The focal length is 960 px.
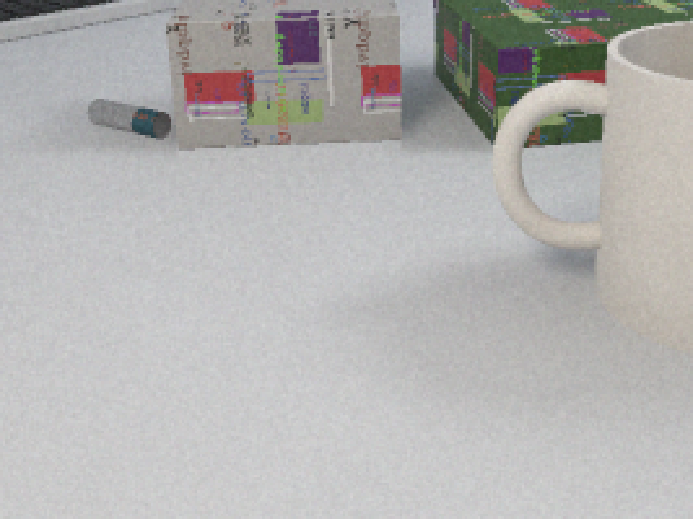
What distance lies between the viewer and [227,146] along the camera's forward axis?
1.592ft

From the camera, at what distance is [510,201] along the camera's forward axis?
0.324 m

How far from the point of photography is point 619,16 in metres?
0.494

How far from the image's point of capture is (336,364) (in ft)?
1.003

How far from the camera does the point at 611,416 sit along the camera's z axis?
0.276m

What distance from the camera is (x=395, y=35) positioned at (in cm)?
46.0

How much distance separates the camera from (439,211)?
1.328ft
